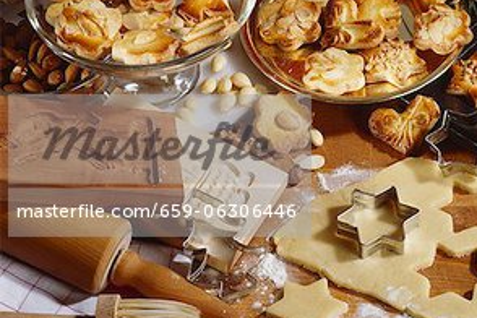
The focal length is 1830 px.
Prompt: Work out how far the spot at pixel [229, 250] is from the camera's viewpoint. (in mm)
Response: The distance between the lens and the spot at pixel [229, 250] is 1415 mm.

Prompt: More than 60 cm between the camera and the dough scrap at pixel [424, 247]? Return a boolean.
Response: True

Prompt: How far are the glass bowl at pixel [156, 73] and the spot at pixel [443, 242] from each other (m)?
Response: The 3D distance between the glass bowl at pixel [156, 73] and the spot at pixel [443, 242] comes to 0.261 m.

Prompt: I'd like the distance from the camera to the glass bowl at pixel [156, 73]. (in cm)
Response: The z-distance from the camera to the glass bowl at pixel [156, 73] is 143.8 cm.

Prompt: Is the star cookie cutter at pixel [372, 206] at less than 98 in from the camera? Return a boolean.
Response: True

